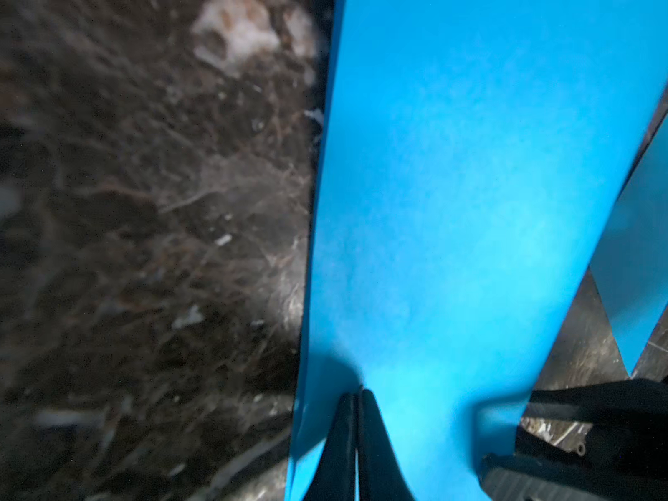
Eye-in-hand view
[INFO] nearest pick (the point at (313, 452), the point at (217, 235)): the point at (217, 235)
[INFO] the point at (315, 271) distance from viewpoint: 3.0 in
[INFO] the point at (46, 133) depth estimate: 2.0 in
[INFO] distant one of the point at (585, 252), the point at (320, 102): the point at (585, 252)
[INFO] viewer distance to the point at (263, 125): 2.5 in
